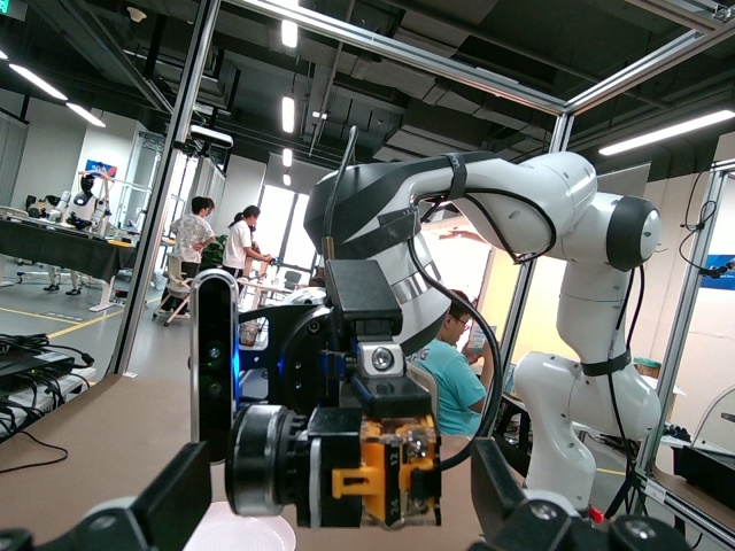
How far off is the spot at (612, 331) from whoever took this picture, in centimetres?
72.4 cm

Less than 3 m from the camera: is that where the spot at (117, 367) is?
yes

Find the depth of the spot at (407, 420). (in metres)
0.151 m

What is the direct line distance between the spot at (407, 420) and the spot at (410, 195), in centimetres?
31.6 cm

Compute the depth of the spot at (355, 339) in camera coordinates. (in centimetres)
20.7 cm

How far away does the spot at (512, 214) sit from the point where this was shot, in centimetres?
51.3 cm

